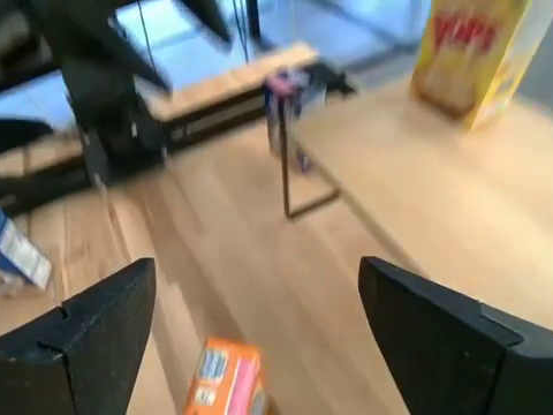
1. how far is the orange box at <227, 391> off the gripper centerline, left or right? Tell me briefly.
Roughly 0.4 inches to the left.
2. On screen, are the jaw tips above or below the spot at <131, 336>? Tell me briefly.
The jaw tips appear above the spot at <131, 336> in the 2D image.
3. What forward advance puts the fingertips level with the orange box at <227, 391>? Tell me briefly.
Still 3.4 inches.
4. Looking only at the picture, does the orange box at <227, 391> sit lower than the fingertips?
Yes.
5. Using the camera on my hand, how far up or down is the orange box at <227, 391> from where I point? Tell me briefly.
5.5 inches down.
